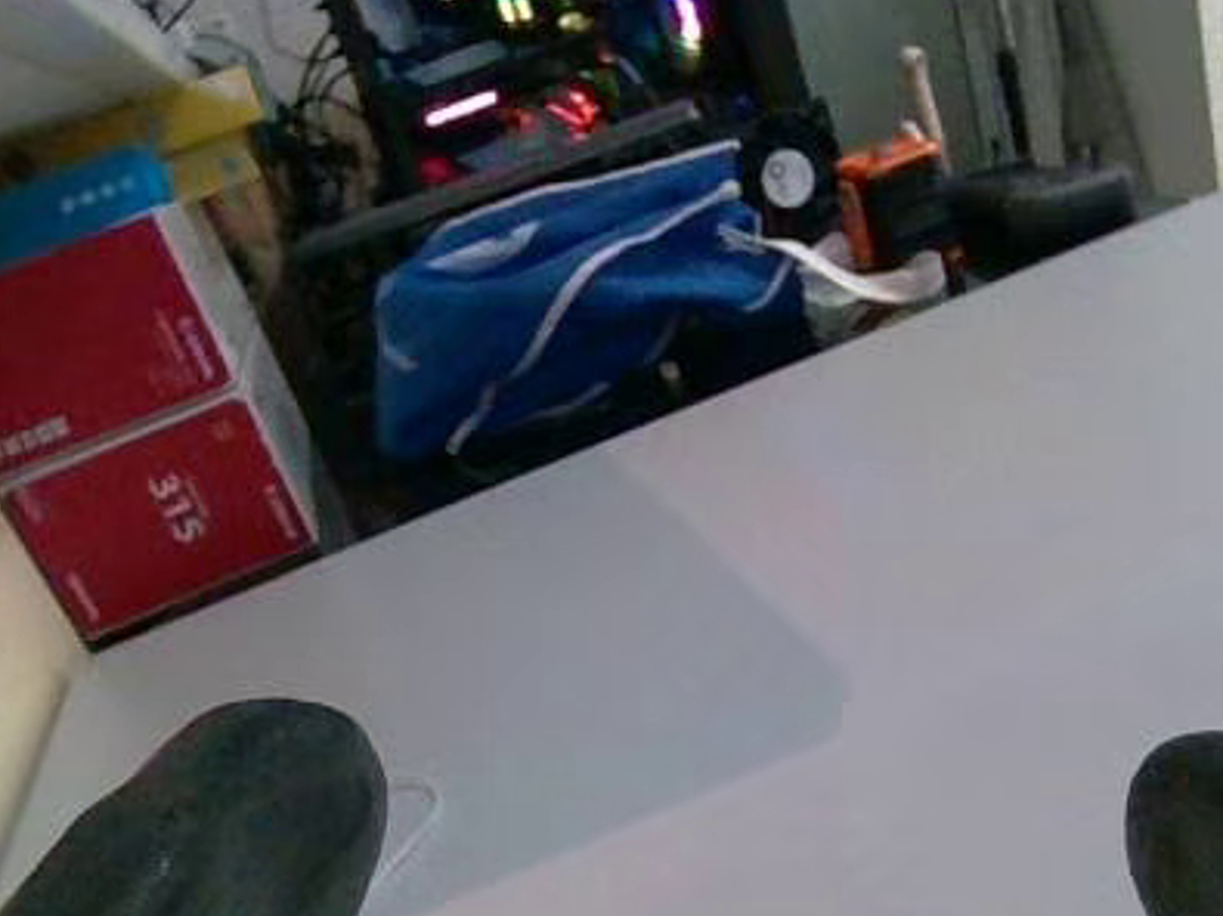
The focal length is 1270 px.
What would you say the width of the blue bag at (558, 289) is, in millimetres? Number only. 143
